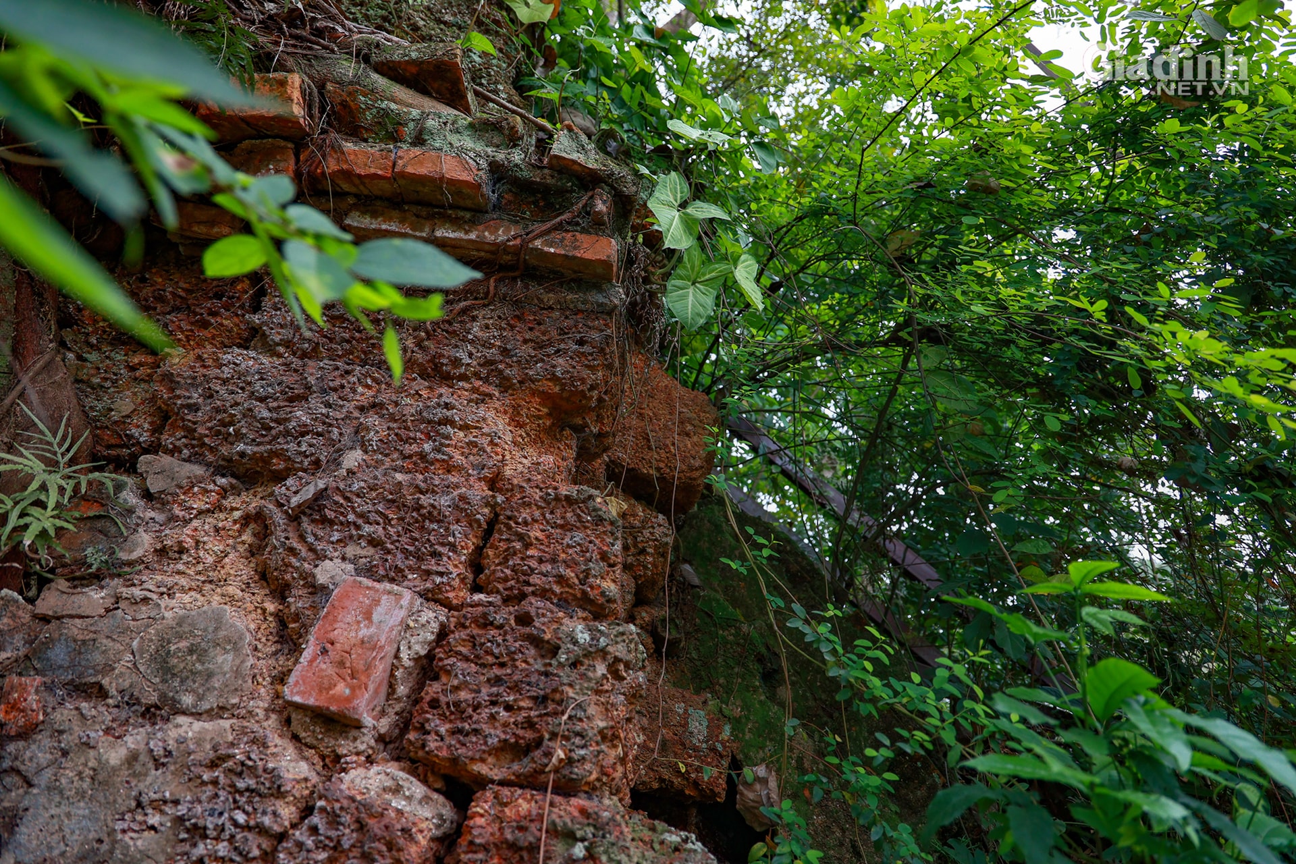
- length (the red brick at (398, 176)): 23.3 centimeters
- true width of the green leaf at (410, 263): 2.5 centimeters
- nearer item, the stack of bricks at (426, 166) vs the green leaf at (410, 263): The green leaf
